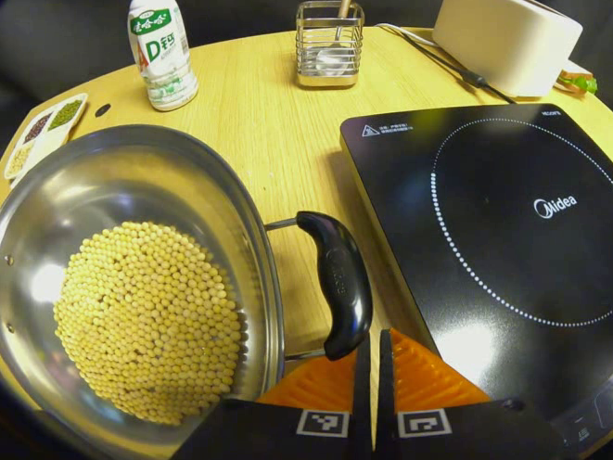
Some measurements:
Is the camera more than 30 cm away from the pot at (130, 276)? Write 1 for yes and 0 for no. 0
Estimate the camera's range to the surface at (487, 212). 16.2 cm
Which lies at a shorter distance from the camera: the induction cooktop at (519, 230) or the surface at (215, 97)? The induction cooktop at (519, 230)
Determine whether the surface at (524, 343) is positioned farther from the camera than the surface at (555, 100). Write 1 for yes and 0 for no. 0
